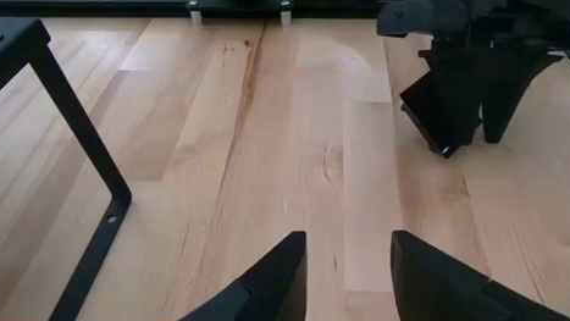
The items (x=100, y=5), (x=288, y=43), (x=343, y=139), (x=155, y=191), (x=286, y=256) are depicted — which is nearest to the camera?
(x=286, y=256)

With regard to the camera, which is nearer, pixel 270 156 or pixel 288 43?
pixel 270 156

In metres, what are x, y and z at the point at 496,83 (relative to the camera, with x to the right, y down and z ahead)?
(0.167, -0.061, 0.303)

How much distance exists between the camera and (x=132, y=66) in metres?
0.43

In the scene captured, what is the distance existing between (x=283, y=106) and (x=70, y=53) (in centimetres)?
25.9

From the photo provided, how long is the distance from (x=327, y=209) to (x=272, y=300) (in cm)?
21.6

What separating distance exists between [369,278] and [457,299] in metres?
0.18

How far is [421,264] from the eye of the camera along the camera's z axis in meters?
0.08

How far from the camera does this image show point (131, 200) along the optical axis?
0.975 ft

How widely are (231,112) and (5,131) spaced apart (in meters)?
0.20

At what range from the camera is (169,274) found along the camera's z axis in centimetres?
25.2

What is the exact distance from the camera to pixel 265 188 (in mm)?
298

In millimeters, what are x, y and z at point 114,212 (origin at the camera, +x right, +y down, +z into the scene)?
(-121, 38, 289)

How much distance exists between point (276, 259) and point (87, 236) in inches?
9.30

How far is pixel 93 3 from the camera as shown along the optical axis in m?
0.51

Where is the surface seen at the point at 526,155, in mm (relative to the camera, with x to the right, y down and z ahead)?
(196, -4, 305)

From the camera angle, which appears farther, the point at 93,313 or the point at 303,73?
the point at 303,73

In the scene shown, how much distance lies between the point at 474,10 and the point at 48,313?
0.33 meters

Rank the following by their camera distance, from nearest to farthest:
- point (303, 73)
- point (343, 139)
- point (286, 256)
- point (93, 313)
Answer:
point (286, 256), point (93, 313), point (343, 139), point (303, 73)

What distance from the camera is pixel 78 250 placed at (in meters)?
0.27

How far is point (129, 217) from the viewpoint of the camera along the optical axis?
0.941ft

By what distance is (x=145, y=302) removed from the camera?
0.24m

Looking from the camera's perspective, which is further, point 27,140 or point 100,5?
point 100,5
